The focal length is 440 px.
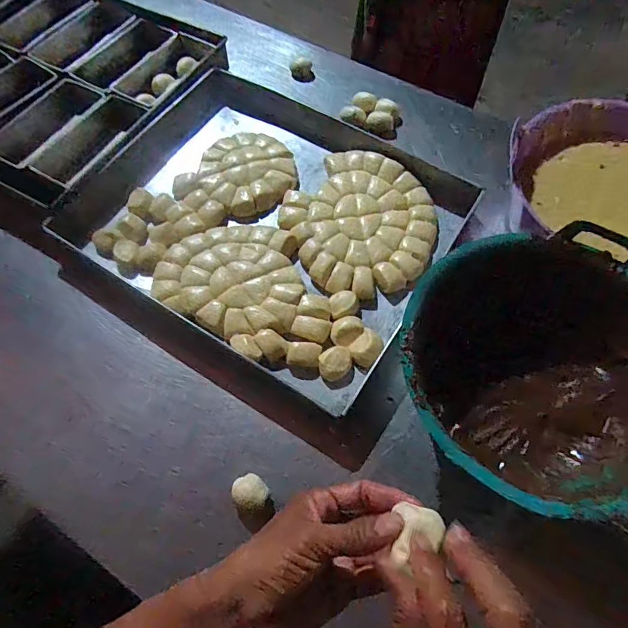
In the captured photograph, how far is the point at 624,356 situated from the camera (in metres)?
0.515

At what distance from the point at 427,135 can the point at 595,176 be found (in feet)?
0.898

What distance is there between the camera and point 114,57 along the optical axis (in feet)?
2.753

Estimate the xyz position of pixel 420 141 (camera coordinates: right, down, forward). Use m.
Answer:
(0.183, -0.296, 0.762)

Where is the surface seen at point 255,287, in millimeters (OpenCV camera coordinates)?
(-81, -37, 618)

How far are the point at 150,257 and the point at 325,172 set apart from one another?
30.9cm

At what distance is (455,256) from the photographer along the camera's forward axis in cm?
49.4

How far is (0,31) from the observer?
84.0 centimetres

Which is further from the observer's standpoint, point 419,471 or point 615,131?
point 615,131

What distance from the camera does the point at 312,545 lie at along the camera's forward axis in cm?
27.7

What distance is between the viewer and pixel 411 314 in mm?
488

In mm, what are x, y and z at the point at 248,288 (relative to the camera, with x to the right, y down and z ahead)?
(-91, -35, 617)

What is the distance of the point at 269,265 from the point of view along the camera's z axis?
25.18 inches

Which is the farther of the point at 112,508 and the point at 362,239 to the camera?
the point at 362,239

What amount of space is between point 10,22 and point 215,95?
0.448 meters

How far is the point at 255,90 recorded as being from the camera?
0.788 m

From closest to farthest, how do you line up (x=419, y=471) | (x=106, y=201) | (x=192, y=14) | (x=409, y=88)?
(x=419, y=471) < (x=106, y=201) < (x=409, y=88) < (x=192, y=14)

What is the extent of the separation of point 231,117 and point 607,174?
594 mm

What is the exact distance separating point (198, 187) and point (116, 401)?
0.342 metres

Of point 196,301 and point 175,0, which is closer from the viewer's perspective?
point 196,301

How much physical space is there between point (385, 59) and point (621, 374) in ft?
3.379

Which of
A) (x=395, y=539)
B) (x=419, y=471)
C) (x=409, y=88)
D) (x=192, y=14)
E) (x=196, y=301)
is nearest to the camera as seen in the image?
(x=395, y=539)

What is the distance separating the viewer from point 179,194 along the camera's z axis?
2.273ft
